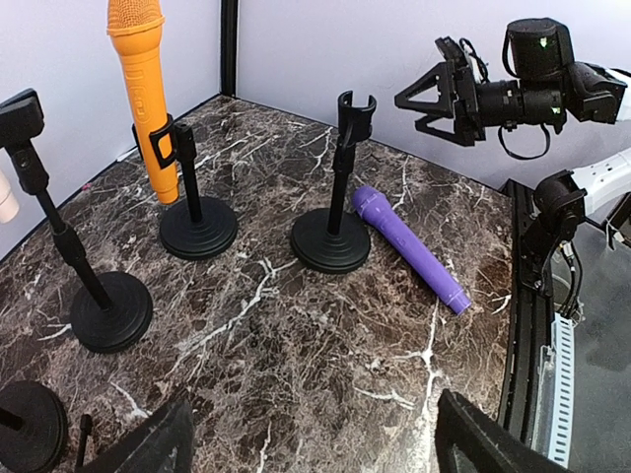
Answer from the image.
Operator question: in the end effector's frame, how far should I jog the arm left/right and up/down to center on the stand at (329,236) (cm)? right by 2.6 cm; down by 9.6 cm
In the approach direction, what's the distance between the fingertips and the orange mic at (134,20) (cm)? 18.5 cm
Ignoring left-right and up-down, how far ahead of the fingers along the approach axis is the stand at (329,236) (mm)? 353 mm
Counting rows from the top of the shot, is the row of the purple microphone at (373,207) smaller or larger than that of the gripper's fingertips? smaller
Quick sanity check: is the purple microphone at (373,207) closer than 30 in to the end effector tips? yes
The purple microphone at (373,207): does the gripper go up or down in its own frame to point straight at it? down
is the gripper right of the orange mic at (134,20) yes
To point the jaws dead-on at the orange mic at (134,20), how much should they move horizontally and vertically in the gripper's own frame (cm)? left by 13.5 cm; up by 15.9 cm
